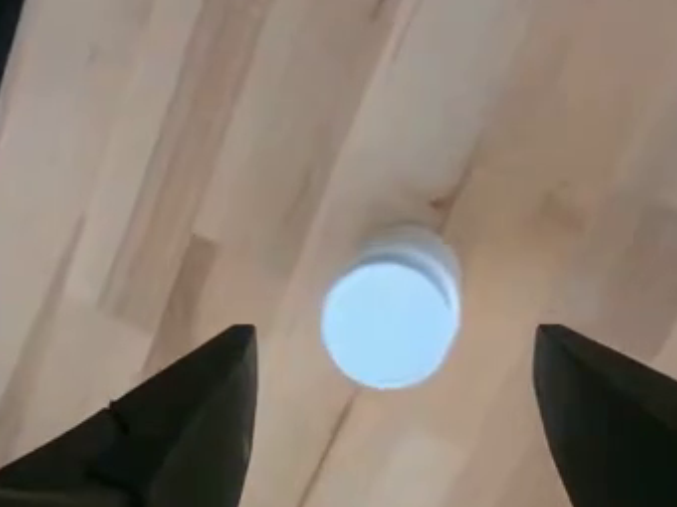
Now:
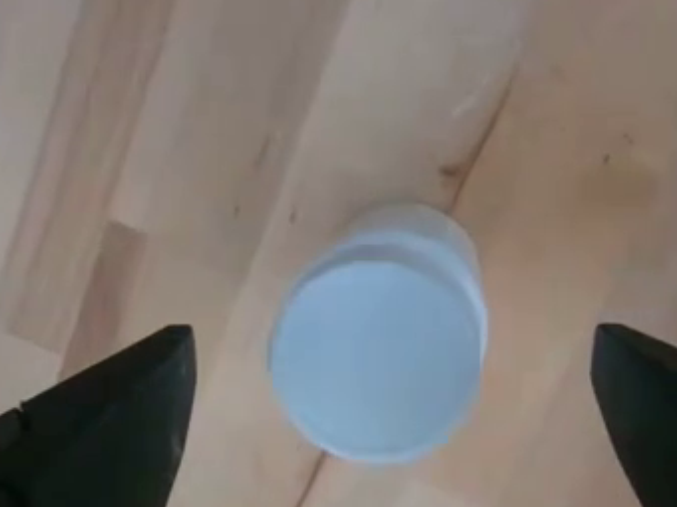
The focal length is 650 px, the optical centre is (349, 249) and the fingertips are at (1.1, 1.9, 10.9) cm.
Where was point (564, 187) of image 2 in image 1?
[519, 217]
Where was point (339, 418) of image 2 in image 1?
[363, 374]
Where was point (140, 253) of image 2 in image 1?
[214, 259]
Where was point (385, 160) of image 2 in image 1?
[391, 193]
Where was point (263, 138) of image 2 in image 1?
[306, 174]
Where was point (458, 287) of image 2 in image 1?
[443, 286]
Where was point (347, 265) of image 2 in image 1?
[368, 267]
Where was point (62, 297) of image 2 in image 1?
[155, 290]
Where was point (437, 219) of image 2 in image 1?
[429, 237]
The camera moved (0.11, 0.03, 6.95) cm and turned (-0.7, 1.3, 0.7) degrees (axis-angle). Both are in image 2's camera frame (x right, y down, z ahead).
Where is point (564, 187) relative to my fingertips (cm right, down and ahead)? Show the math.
In image 1: (519, 217)
Lens distortion: small
Without the rotation = (519, 217) rotated by (0.7, -1.3, -0.7) degrees = (503, 207)
Shift in x = 503 − 564 = -61 px
Pixels from centre = 503 − 349 = 154 px
Depth = (focal length × move right − pixels from centre × move ahead) / shift = (650 × 0.11 − 154 × 6.95) / (-61) = (71.5 − 1070.3) / (-61) = -998.8 / (-61) = 16.4 cm
Right of the camera = (x − centre x) × depth / focal length = (564 − 349) × 16.4 / 650 = 5.4 cm
Down from the camera = (y − centre y) × depth / focal length = (187 − 249) × 16.4 / 650 = -1.6 cm
From the fingertips = (right, down, depth) − fingertips = (5.4, -1.6, 16.4) − (1.1, 1.9, 10.9) = (4.3, -3.5, 5.5) cm
Between the fingers? no
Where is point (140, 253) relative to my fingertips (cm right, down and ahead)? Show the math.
In image 1: (214, 259)
Lens distortion: small
Without the rotation = (214, 259) rotated by (0.7, -1.3, -0.7) degrees = (199, 253)
Shift in x = 199 − 140 = 59 px
Pixels from centre = 199 − 349 = -150 px
Depth = (focal length × move right − pixels from centre × move ahead) / shift = (650 × 0.11 − (-150) × 6.95) / 59 = (71.5 − (-1042.5)) / 59 = 1114 / 59 = 18.9 cm
Right of the camera = (x − centre x) × depth / focal length = (140 − 349) × 18.9 / 650 = -6.1 cm
Down from the camera = (y − centre y) × depth / focal length = (253 − 249) × 18.9 / 650 = 0.1 cm
From the fingertips = (right, down, depth) − fingertips = (-6.1, 0.1, 18.9) − (1.1, 1.9, 10.9) = (-7.2, -1.8, 8.0) cm
Between the fingers? no
